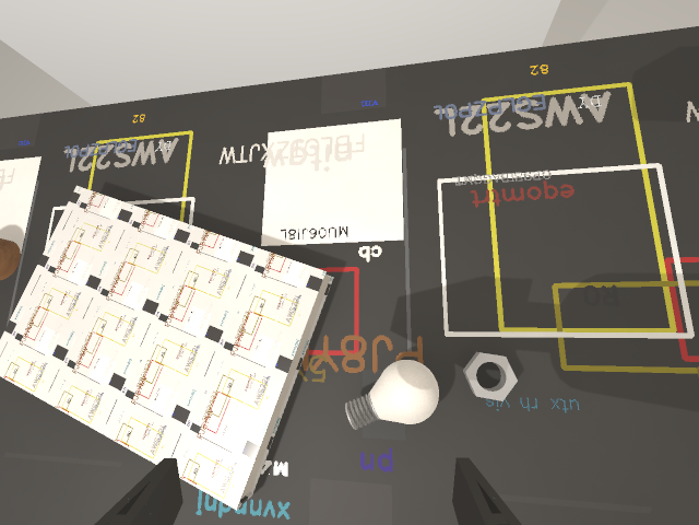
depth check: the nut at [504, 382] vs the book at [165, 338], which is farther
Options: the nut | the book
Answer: the book
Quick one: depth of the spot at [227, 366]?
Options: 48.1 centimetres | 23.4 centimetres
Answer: 23.4 centimetres
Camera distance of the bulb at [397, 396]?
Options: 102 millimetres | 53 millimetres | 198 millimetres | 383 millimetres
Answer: 198 millimetres
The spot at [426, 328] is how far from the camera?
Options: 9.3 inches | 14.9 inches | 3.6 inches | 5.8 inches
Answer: 9.3 inches
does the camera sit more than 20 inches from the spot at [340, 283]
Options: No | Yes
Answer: No
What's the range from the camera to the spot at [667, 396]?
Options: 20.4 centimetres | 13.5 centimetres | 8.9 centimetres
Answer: 20.4 centimetres
